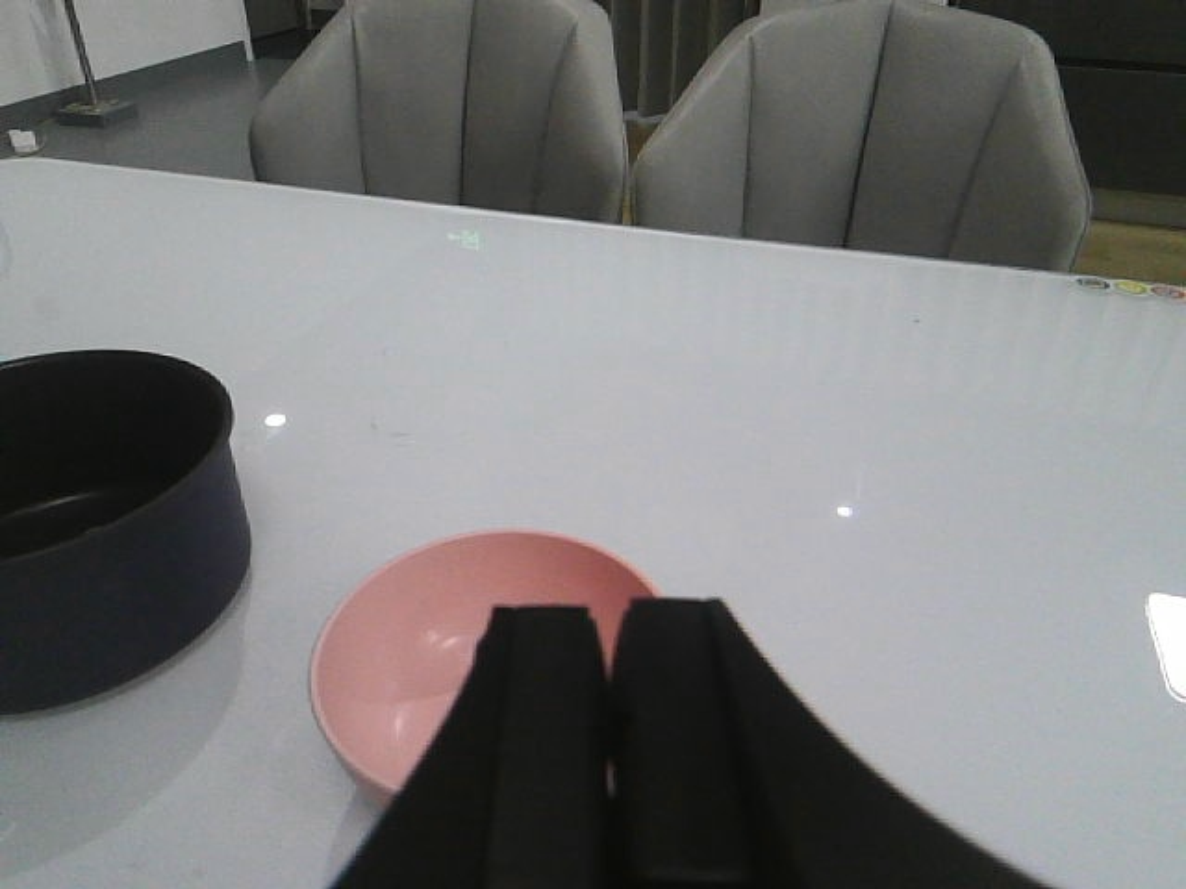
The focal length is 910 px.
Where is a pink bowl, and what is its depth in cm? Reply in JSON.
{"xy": [393, 656], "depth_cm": 37.1}
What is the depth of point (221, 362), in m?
0.638
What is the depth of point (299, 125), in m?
1.087
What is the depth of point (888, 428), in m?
0.565
